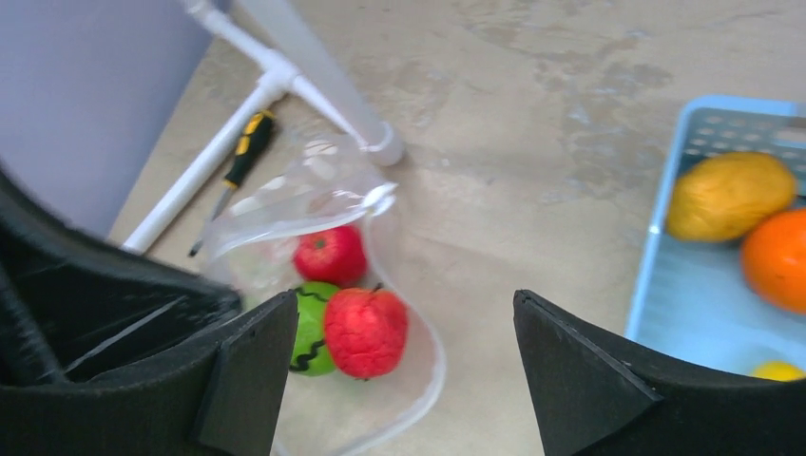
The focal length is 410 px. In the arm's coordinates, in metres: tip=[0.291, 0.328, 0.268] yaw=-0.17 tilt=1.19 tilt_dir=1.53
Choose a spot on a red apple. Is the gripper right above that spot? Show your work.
Red apple: pixel (365, 313)
Where the gripper would land: (496, 355)
Error right in the image ≈ -0.074 m
Error up in the image ≈ 0.022 m
Image right, in the arm's axes = (cos(yaw), sin(yaw)) = (cos(-0.17), sin(-0.17)) = (0.986, -0.169)
Image up, in the arm's axes = (-sin(yaw), cos(yaw)) = (0.169, 0.986)
Move = error right × image right + error up × image up = -0.074 × (0.986, -0.169) + 0.022 × (0.169, 0.986) = (-0.069, 0.034) m
Target = tip + move = (0.291, 0.328) + (-0.069, 0.034) = (0.222, 0.362) m
Length of the move = √((-0.069)² + 0.034²) = 0.077 m
Lined up (within 0.02 m)? 0.077 ≥ 0.02, so no
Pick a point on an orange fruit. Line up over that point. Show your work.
Orange fruit: pixel (774, 247)
Where the gripper would land: (496, 355)
Error right in the image ≈ 0.199 m
Error up in the image ≈ 0.059 m
Image right, in the arm's axes = (cos(yaw), sin(yaw)) = (cos(-0.17), sin(-0.17)) = (0.986, -0.169)
Image up, in the arm's axes = (-sin(yaw), cos(yaw)) = (0.169, 0.986)
Move = error right × image right + error up × image up = 0.199 × (0.986, -0.169) + 0.059 × (0.169, 0.986) = (0.206, 0.025) m
Target = tip + move = (0.291, 0.328) + (0.206, 0.025) = (0.497, 0.353) m
Length of the move = √(0.206² + 0.025²) = 0.208 m
Lined up before moving (within 0.02 m)? 0.208 ≥ 0.02, so no
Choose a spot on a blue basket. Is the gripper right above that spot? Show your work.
Blue basket: pixel (700, 318)
Where the gripper would land: (496, 355)
Error right in the image ≈ 0.164 m
Error up in the image ≈ 0.022 m
Image right, in the arm's axes = (cos(yaw), sin(yaw)) = (cos(-0.17), sin(-0.17)) = (0.986, -0.169)
Image up, in the arm's axes = (-sin(yaw), cos(yaw)) = (0.169, 0.986)
Move = error right × image right + error up × image up = 0.164 × (0.986, -0.169) + 0.022 × (0.169, 0.986) = (0.165, -0.006) m
Target = tip + move = (0.291, 0.328) + (0.165, -0.006) = (0.456, 0.322) m
Length of the move = √(0.165² + (-0.006)²) = 0.165 m
Lined up (within 0.02 m)? 0.165 ≥ 0.02, so no
